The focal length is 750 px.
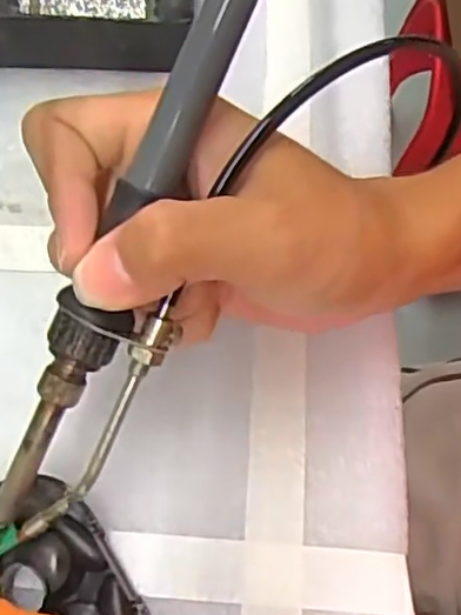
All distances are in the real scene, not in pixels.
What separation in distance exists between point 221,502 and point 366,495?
0.163 ft

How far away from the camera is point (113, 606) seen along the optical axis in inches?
8.82

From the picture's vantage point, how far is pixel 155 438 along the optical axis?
256mm

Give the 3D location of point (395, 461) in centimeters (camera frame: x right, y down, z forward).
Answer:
(5.7, 5.4, 26.6)

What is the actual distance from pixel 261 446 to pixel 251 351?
3.3 cm

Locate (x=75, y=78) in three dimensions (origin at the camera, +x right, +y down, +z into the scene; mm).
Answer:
(-66, -98, 316)

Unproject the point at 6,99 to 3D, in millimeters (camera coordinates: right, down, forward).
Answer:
(-94, -87, 310)

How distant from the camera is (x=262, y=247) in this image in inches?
7.59

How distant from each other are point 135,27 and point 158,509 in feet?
0.606

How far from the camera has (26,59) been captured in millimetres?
311

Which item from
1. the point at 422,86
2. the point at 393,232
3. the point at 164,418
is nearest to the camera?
the point at 393,232

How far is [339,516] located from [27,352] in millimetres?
123

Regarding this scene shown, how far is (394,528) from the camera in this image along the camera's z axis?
0.256m

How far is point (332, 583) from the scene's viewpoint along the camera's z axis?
0.245m

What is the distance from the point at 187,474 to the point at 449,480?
0.539 feet

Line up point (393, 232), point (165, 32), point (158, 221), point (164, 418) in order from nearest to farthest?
point (158, 221), point (393, 232), point (164, 418), point (165, 32)

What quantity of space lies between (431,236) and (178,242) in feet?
0.326

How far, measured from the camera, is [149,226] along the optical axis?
182 millimetres

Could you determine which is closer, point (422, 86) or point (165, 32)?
point (165, 32)

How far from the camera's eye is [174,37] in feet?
0.990

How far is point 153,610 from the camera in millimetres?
237

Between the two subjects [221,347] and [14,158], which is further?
[14,158]

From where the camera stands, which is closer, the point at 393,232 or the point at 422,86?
the point at 393,232
